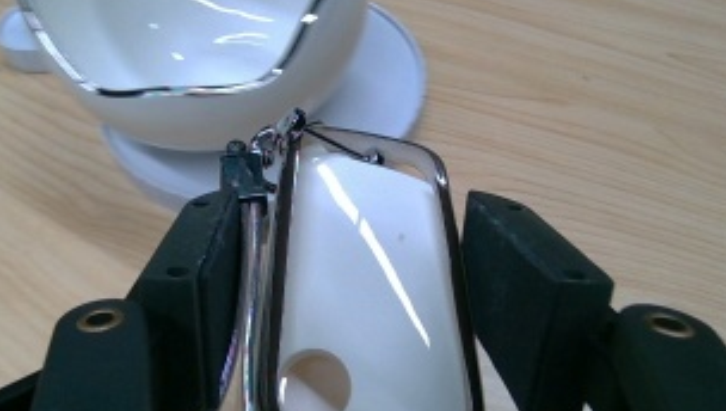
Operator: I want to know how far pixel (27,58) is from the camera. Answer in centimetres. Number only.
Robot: 27.9
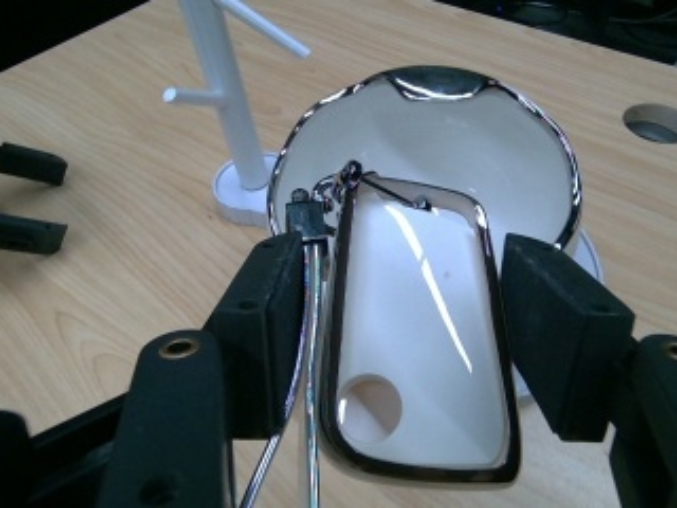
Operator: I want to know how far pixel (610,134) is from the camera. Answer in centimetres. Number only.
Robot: 33.1
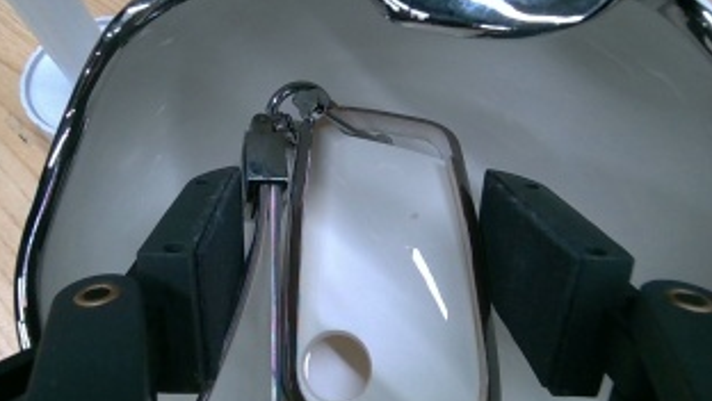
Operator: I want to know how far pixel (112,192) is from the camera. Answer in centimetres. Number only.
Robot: 9.3
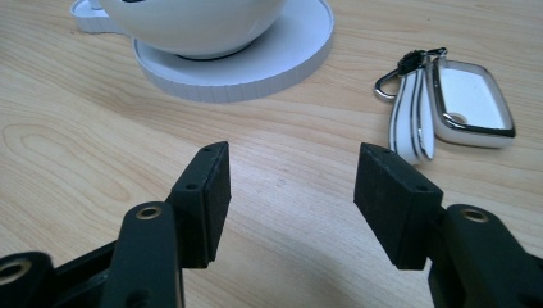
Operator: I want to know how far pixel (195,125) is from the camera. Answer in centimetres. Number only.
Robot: 18.7
